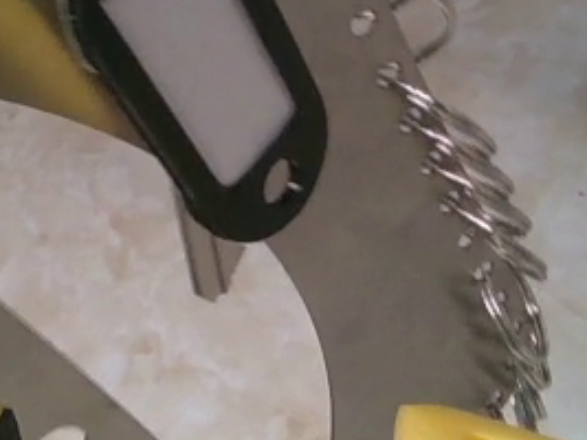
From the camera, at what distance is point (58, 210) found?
1.736 ft

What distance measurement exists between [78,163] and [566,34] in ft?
0.997

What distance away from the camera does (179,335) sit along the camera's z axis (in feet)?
1.422

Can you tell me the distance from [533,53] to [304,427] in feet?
0.773

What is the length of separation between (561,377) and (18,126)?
1.352 ft

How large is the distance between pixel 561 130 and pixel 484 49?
0.258 ft

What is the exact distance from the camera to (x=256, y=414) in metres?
0.391

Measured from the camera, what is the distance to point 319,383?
0.390m

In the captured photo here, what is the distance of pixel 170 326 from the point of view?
43.9cm

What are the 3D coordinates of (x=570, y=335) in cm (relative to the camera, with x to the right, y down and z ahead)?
(11.0, 4.5, 36.6)

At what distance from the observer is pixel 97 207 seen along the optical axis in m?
0.518

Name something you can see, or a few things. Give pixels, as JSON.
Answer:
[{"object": "keyring", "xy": [205, 73]}]

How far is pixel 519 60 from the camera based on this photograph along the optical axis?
47.5cm

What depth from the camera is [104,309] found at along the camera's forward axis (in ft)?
1.517

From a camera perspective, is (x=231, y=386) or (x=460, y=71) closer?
(x=231, y=386)

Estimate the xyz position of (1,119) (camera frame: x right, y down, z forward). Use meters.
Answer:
(-0.217, -0.074, 0.620)
